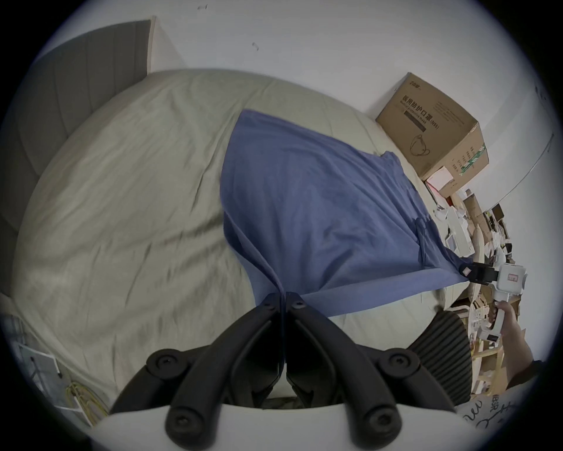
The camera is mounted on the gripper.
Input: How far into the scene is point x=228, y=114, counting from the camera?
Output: Around 33.8 cm.
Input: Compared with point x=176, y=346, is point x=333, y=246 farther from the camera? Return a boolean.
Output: True
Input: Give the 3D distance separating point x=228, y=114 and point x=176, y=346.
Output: Around 45.8 cm.
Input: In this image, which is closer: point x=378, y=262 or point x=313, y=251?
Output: Point x=313, y=251.
